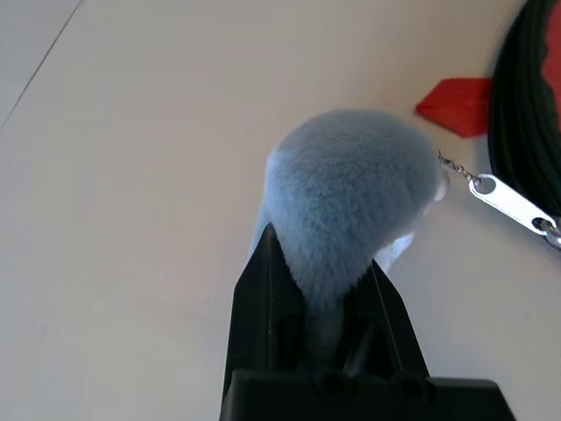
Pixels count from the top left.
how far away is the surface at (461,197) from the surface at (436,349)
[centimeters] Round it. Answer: 6
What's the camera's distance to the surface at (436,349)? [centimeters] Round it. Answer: 13
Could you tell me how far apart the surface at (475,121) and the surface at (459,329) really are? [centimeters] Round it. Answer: 8
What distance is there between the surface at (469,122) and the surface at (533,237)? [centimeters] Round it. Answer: 5
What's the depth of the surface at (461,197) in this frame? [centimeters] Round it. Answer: 14
